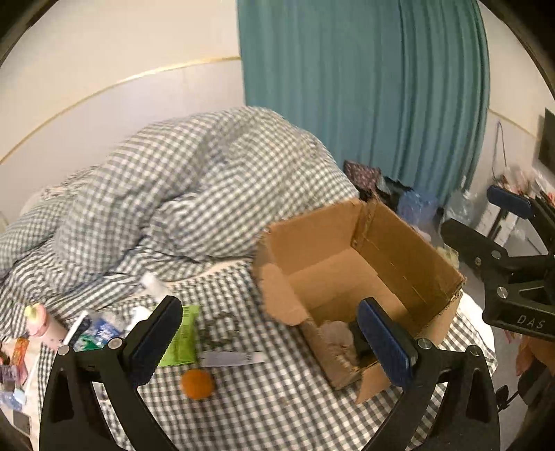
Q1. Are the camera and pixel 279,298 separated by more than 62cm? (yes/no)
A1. No

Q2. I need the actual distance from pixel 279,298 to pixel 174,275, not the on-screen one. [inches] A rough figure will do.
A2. 12in

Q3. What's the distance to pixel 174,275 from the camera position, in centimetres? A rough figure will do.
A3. 48cm

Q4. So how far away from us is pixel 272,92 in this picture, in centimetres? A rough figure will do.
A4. 116cm

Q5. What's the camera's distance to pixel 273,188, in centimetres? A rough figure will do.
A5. 47cm

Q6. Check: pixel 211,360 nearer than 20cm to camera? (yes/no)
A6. No

